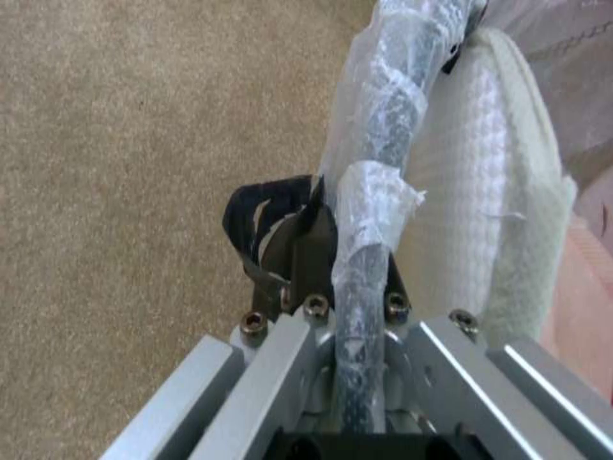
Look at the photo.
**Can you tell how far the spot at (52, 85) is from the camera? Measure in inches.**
14.2 in

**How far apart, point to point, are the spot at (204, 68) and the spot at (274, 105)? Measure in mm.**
107 mm

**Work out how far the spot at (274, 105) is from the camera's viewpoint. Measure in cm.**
47.5 cm

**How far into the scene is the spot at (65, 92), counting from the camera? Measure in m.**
0.365 m

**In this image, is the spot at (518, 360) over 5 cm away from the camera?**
Yes

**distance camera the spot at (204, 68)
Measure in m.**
0.447 m

